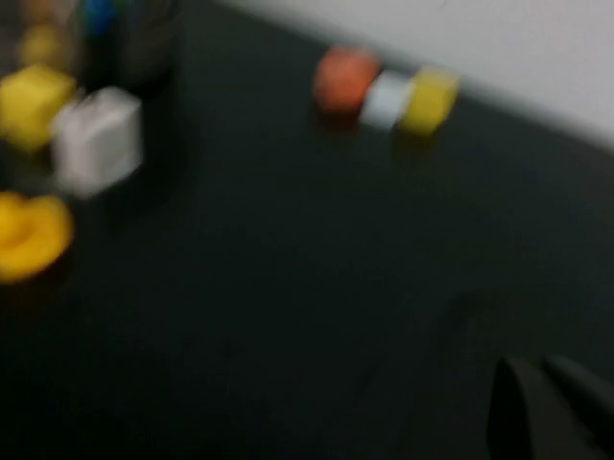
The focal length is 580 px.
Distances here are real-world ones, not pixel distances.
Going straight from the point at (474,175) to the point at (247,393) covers 31 centimeters.
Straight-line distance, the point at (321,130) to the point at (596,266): 25 centimeters.
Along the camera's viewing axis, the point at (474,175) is 52 centimeters out.
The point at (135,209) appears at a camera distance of 39 centimeters.
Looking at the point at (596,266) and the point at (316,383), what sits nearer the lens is the point at (316,383).
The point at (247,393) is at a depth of 31 centimeters.
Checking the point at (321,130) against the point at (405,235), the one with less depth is the point at (405,235).
